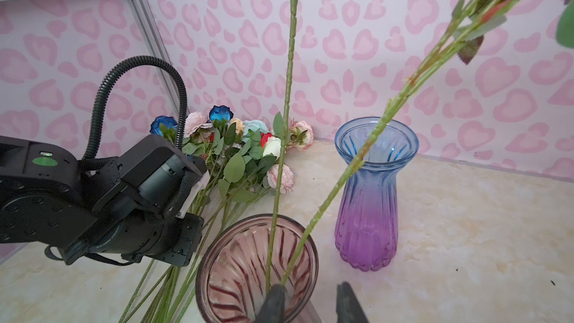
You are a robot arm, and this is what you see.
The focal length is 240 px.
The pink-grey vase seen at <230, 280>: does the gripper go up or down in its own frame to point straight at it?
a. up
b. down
b
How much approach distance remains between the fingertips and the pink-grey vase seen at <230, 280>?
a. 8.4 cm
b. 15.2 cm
a
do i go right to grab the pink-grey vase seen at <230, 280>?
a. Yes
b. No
b
